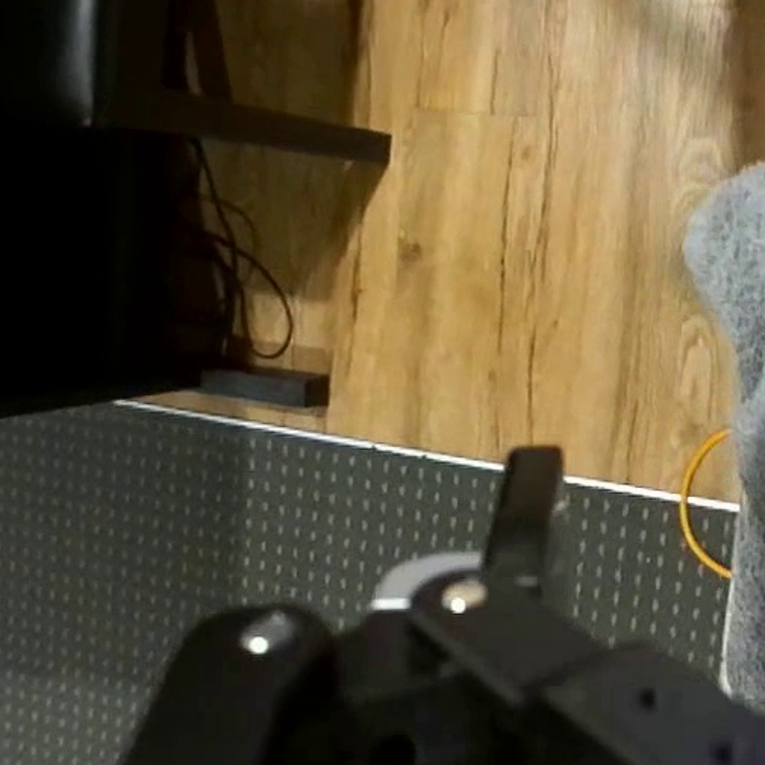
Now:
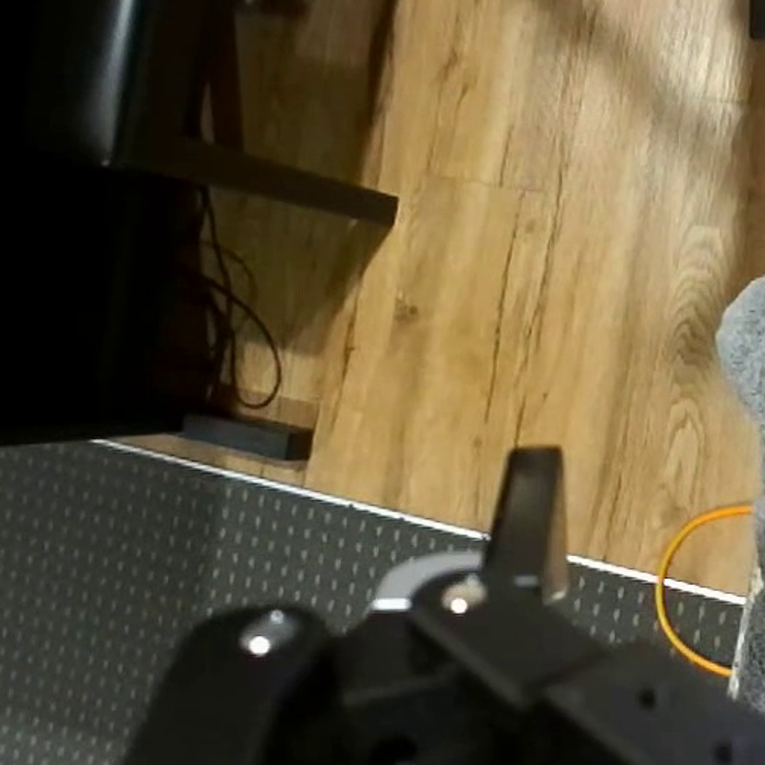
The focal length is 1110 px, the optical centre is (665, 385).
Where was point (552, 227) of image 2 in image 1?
[547, 152]
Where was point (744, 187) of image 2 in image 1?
[739, 93]
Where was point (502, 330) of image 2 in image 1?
[506, 261]
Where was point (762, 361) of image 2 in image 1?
[728, 267]
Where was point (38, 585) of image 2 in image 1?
[79, 547]
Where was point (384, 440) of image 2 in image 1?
[399, 379]
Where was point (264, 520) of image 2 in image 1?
[290, 468]
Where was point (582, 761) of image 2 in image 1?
on the gripper
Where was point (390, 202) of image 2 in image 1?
[383, 139]
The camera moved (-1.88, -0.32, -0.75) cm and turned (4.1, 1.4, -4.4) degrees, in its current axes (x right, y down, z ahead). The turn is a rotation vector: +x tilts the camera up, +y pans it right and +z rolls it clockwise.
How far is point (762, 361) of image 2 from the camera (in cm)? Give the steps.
Match in image 1: (728, 267)
Lens distortion: small
Corrected for the turn = (728, 267) rotated by (-4.1, -1.4, 4.4) degrees = (706, 351)
Shift in x = 706 − 762 = -56 px
Pixels from centre = 706 − 665 = 41 px
Depth = (focal length × move right − pixels from centre × move ahead) / shift = (1110 × (-1.88) − 41 × (-0.75)) / (-56) = (-2086.8 − (-30.75)) / (-56) = -2056.05 / (-56) = 36.7 cm
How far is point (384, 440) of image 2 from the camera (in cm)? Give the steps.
Match in image 1: (399, 379)
Lens distortion: small
Corrected for the turn = (399, 379) rotated by (-4.1, -1.4, 4.4) degrees = (368, 437)
Shift in x = 368 − 384 = -16 px
Pixels from centre = 368 − 665 = -297 px
Depth = (focal length × move right − pixels from centre × move ahead) / shift = (1110 × (-1.88) − (-297) × (-0.75)) / (-16) = (-2086.8 − 222.75) / (-16) = -2309.55 / (-16) = 144.3 cm
